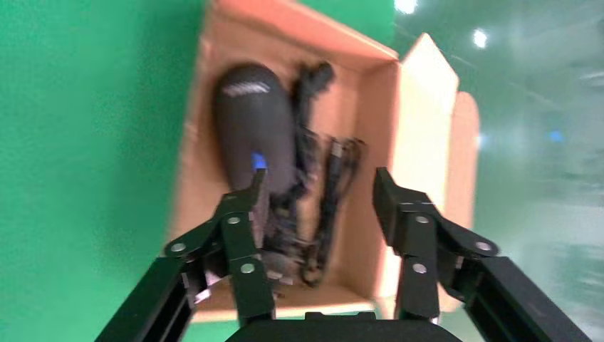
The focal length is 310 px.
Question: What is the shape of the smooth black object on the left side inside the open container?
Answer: Elongated and rounded, roughly oval.

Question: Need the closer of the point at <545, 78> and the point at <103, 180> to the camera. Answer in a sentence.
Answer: It's the point at <103, 180>.

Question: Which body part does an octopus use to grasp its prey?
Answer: An octopus grasps its prey with its sucker-covered arms.

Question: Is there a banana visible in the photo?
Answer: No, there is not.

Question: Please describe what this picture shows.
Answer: The picture shows a black two-fingered gripper above an open cardboard box that holds a rounded black object resembling a computer mouse and dark bundled cables, on a green surface.

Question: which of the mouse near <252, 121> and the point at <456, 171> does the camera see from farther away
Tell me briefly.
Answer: Farther: the point at <456, 171>

